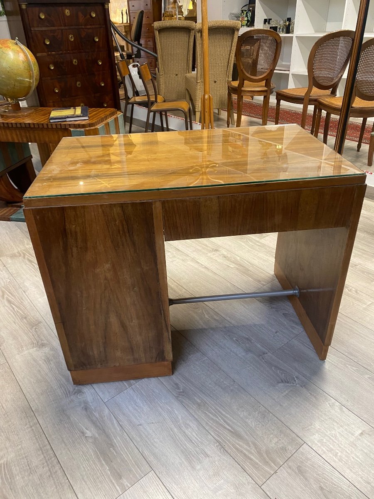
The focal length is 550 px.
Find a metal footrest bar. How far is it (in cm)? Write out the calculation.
Location: (236, 297)
Edges: (169, 302), (298, 292)
Size in pixels = √((298 − 169)² + (302 − 292)²) = 129 px
Physical size ≈ 50.4 cm
Distance = focal length × physical size / size in pixels = 550 × 50.4 / 129 = 214.9 cm
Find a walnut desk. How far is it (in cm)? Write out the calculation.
Location: (173, 202)
Edges: (41, 269), (365, 187)
Size in pixels = √((365 − 41)² + (269 − 187)²) = 334 px
Physical size ≈ 104.2 cm
Distance = focal length × physical size / size in pixels = 550 × 104.2 / 334 = 171.6 cm
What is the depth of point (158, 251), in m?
1.688
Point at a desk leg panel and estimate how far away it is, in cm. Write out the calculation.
Location: (105, 287)
Edges: (83, 206), (131, 378)
Size in pixels = √((131 − 83)² + (378 − 206)²) = 179 px
Physical size ≈ 56.0 cm
Distance = focal length × physical size / size in pixels = 550 × 56.0 / 179 = 172.1 cm
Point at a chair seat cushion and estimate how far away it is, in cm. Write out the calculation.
Location: (301, 94)
Edges: (276, 94), (330, 94)
Size in pixels = 330 − 276 = 54 px
Physical size ≈ 41.4 cm
Distance = focal length × physical size / size in pixels = 550 × 41.4 / 54 = 421.7 cm
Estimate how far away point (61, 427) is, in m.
1.788
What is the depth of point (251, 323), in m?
2.184
